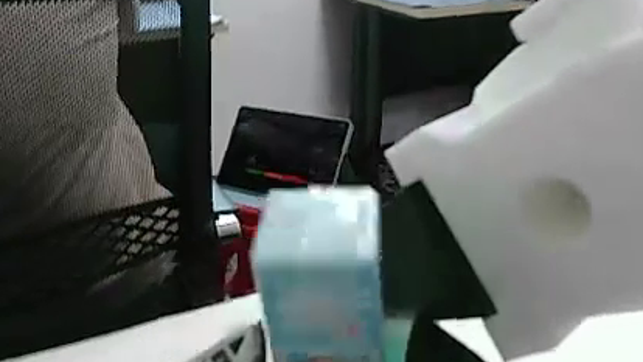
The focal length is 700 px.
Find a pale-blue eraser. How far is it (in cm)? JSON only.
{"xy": [316, 254], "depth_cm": 10.7}
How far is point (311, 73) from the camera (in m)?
2.46
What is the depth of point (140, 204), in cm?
74.1
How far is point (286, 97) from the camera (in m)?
2.46
